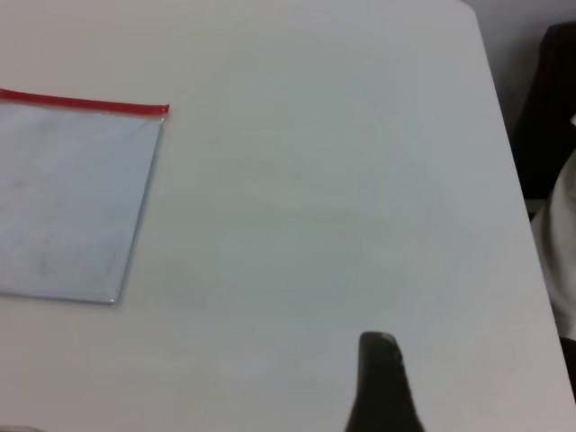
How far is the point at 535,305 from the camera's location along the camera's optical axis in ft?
1.698

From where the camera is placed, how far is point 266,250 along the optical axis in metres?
0.528

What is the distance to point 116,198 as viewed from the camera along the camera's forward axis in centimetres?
54.5

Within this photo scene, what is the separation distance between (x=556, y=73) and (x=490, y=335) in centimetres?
66.7

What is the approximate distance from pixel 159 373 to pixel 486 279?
314mm

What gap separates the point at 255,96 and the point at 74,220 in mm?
244

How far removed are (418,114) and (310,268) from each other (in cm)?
24.1

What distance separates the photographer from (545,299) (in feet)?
1.714

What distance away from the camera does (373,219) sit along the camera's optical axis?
0.555m

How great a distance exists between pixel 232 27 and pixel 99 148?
0.240m

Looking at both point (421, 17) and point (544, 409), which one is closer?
point (544, 409)

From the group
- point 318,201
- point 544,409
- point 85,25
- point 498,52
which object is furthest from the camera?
point 498,52

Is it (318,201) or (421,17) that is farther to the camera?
(421,17)

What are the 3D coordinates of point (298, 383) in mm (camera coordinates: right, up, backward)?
(13, -138, -463)

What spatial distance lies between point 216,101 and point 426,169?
24.6 cm

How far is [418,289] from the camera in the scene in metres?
0.517

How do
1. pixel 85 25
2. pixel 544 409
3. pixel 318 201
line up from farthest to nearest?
1. pixel 85 25
2. pixel 318 201
3. pixel 544 409

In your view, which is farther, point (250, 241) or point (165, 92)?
point (165, 92)

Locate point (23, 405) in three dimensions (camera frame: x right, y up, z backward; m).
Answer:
(-0.206, -0.147, -0.439)

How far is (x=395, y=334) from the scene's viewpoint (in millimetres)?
492

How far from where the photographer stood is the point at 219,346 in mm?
475

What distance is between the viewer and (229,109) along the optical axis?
0.619 m

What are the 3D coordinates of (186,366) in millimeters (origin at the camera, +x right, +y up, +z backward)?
(-81, -124, -465)
